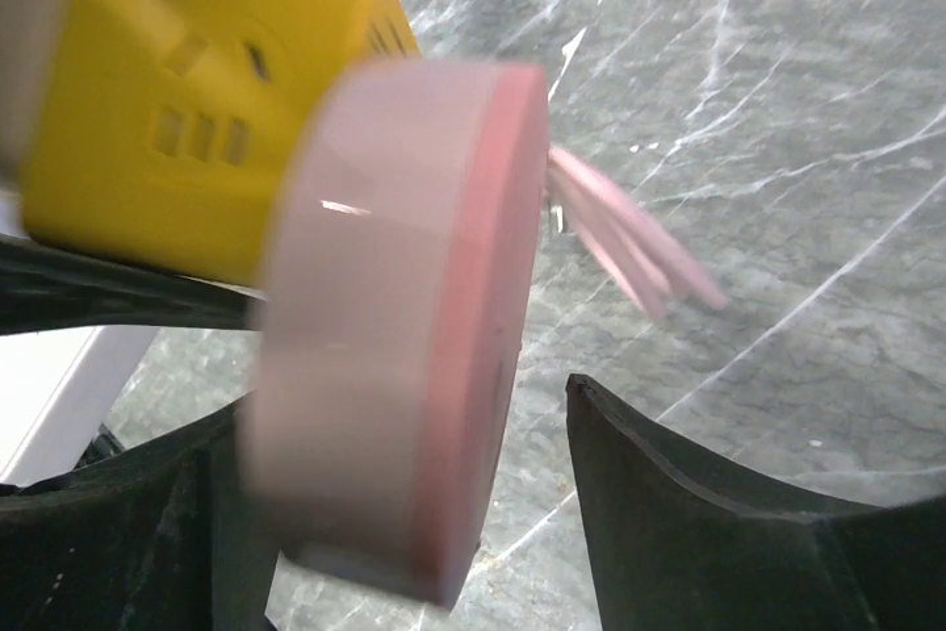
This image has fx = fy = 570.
Q1. How far is the disc at pixel (402, 329) from my fingertips?
1: 0.084 metres
2: 0.048 metres
A1. 1

